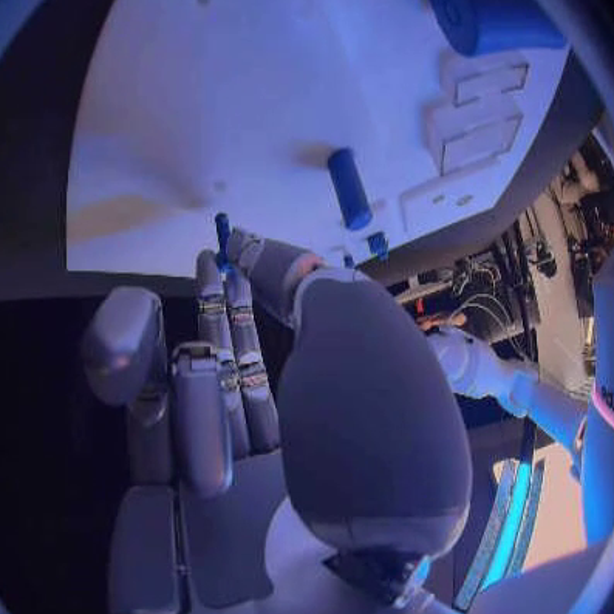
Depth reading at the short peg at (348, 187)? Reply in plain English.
Estimated at 107 millimeters.
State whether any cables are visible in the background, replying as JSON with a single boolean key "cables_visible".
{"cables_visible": true}
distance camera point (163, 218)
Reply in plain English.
I'd say 115 millimeters.
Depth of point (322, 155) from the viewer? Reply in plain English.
I'd say 124 millimeters.
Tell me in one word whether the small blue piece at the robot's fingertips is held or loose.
Held
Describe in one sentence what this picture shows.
A grey robotic hand with jointed fingers holds a small blue piece at the edge of a white tabletop that has other blue objects on it, with cluttered equipment and cables off to the right.
